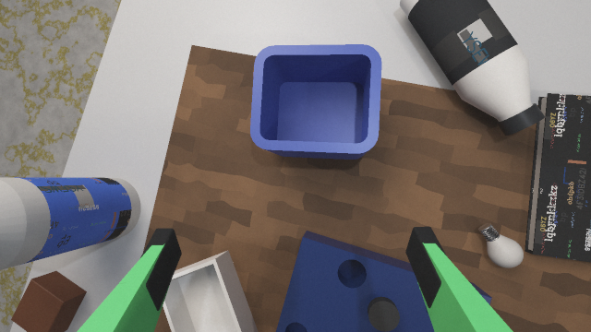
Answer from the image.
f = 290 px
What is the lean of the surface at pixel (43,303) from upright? Roughly 90 degrees
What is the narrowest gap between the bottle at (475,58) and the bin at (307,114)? Roughly 0.056 m
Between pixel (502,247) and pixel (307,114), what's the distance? Roughly 0.210 m
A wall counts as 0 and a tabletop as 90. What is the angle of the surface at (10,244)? Roughly 32 degrees
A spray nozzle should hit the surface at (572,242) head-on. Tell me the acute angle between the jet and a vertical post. Roughly 0 degrees
